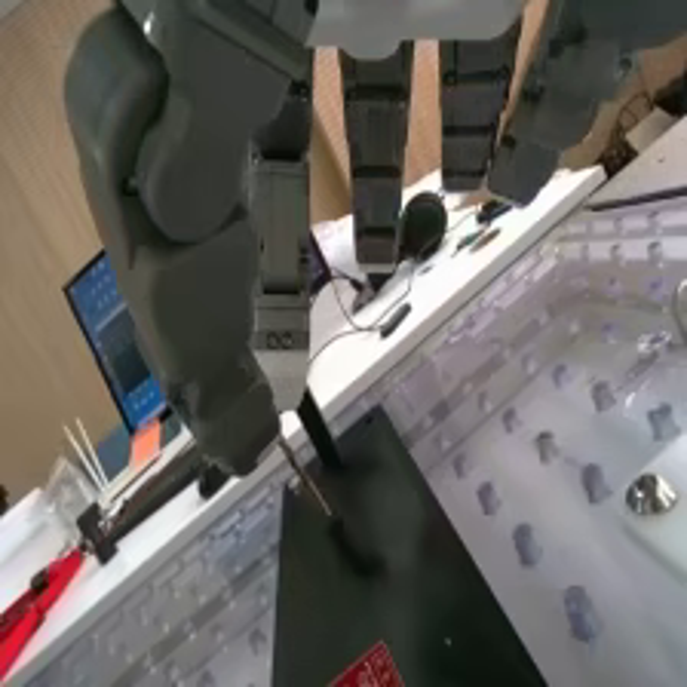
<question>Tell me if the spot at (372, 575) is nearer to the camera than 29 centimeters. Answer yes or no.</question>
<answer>yes</answer>
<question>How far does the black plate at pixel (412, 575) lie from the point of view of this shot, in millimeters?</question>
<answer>127 millimeters</answer>
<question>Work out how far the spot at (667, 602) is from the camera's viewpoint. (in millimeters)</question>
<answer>86 millimeters</answer>
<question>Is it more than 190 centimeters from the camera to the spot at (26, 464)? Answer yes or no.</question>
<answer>yes</answer>
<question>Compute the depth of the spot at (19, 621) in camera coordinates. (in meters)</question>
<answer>0.648 meters</answer>
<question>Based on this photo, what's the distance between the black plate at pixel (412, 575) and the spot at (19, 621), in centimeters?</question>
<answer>79.1 centimeters</answer>
